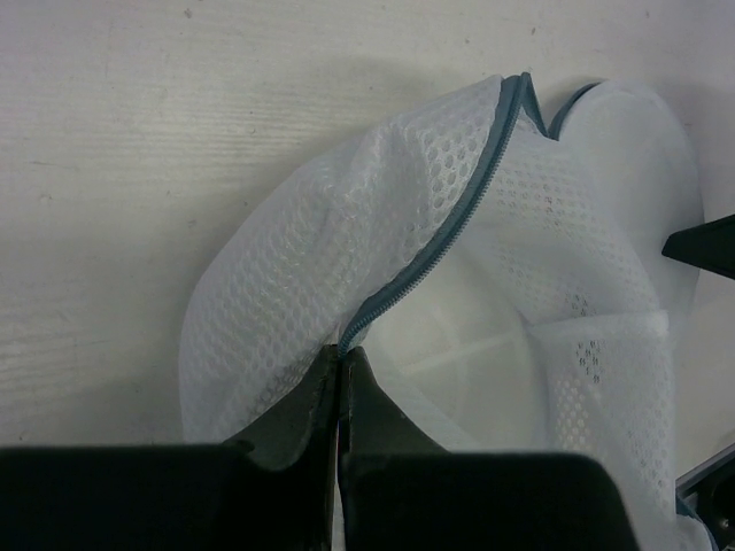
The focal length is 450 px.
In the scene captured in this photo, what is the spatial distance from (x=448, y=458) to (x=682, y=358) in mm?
384

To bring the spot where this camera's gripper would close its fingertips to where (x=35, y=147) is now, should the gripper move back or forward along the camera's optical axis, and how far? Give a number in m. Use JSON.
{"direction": "back", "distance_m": 0.021}

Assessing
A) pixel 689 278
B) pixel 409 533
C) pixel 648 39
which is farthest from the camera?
pixel 689 278

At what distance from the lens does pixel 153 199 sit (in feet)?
0.473

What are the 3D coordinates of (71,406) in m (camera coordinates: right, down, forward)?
(-0.095, 0.040, 0.139)

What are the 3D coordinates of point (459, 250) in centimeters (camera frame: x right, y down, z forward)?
(3.9, -1.3, 20.6)

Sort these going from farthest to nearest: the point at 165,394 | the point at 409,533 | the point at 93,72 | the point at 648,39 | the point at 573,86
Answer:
the point at 648,39 → the point at 573,86 → the point at 165,394 → the point at 93,72 → the point at 409,533

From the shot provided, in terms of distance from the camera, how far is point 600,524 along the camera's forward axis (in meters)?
0.031

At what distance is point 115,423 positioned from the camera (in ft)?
0.479

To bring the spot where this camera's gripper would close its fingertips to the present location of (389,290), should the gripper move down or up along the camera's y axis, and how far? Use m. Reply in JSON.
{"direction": "up", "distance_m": 0.021}

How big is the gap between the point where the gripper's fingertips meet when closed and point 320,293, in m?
0.024

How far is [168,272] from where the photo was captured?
149mm

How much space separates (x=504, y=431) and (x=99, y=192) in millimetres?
218

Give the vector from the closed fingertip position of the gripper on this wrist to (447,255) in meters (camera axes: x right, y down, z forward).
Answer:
(0.042, -0.035, 0.059)

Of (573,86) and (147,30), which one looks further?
(573,86)

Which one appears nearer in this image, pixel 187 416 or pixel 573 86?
pixel 187 416

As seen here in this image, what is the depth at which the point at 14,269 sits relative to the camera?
0.128 meters

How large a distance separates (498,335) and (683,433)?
24.0cm

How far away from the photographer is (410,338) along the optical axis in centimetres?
20.3

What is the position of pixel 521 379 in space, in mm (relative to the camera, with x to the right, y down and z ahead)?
(80, 55, 244)

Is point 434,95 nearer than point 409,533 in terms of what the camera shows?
No

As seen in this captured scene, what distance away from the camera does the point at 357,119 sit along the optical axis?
0.582 ft

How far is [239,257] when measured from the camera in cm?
14.1

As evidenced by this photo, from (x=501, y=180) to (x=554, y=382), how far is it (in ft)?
0.361

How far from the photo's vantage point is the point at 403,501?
0.103 feet

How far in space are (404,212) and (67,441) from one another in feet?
0.420

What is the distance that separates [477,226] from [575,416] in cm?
10.5
